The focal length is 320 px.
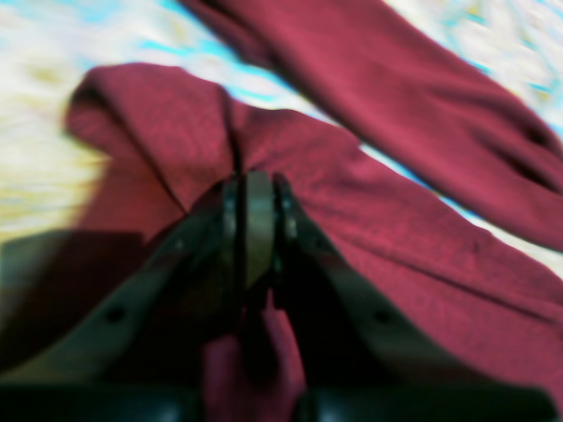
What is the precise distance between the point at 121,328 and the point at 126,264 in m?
0.051

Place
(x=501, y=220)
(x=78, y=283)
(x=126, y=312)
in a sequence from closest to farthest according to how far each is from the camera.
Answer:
1. (x=126, y=312)
2. (x=78, y=283)
3. (x=501, y=220)

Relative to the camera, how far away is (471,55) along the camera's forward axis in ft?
0.651

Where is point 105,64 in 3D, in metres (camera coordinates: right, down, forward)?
(-0.066, -0.055, 0.115)

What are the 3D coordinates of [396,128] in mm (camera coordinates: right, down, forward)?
(56, -41, 163)

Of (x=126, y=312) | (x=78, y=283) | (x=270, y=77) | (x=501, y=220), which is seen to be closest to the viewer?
(x=126, y=312)

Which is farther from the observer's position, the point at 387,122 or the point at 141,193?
the point at 387,122

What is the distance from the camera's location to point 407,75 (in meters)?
0.177

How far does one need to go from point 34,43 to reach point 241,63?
0.256ft

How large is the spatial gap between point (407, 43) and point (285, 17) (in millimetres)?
74

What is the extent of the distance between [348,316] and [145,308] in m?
0.041

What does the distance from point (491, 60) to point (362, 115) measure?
113 millimetres

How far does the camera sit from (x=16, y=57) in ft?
0.342

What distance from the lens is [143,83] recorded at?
11.3 cm

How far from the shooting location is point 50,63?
10.8 cm

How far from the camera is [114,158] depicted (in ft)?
0.356

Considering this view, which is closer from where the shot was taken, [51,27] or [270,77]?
[51,27]

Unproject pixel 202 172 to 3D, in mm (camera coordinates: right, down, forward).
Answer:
(-29, -14, 115)

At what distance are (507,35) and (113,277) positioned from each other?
0.266m

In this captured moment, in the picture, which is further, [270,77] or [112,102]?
[270,77]

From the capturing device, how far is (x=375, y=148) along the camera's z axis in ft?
0.532

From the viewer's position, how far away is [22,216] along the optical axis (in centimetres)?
9.8

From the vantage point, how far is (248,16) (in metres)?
0.138
